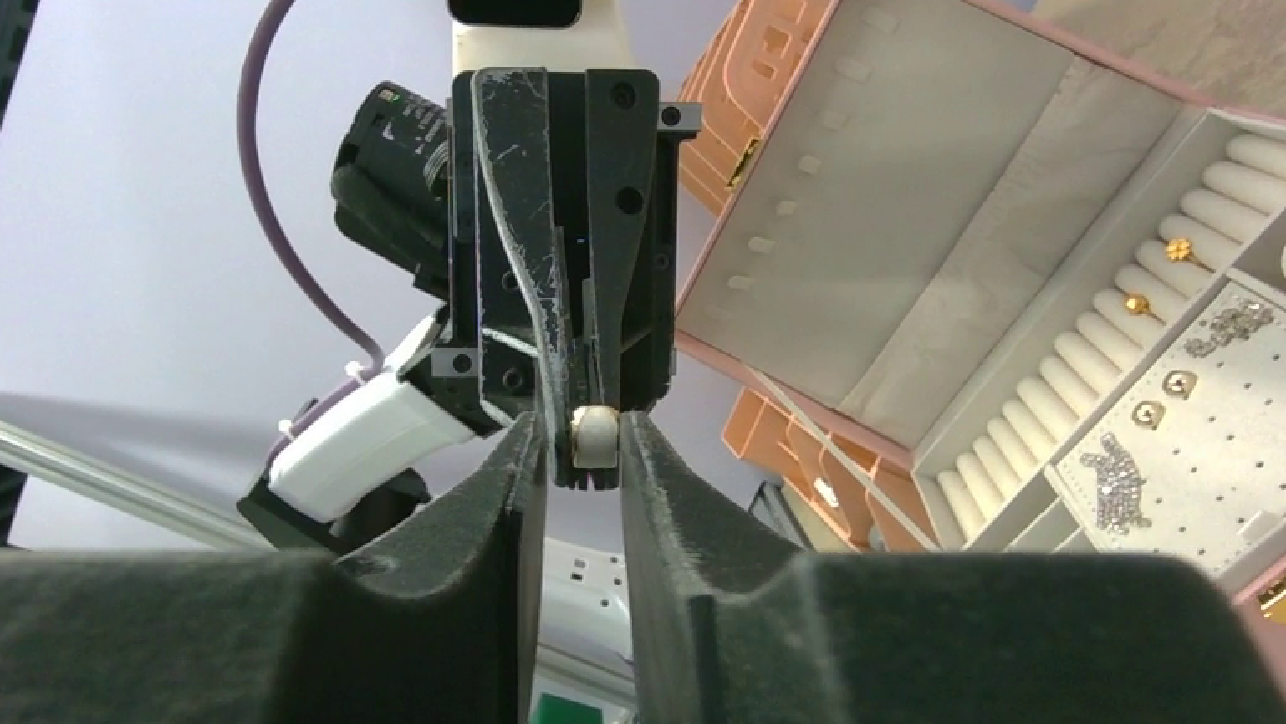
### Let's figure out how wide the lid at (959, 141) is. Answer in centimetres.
16.3cm

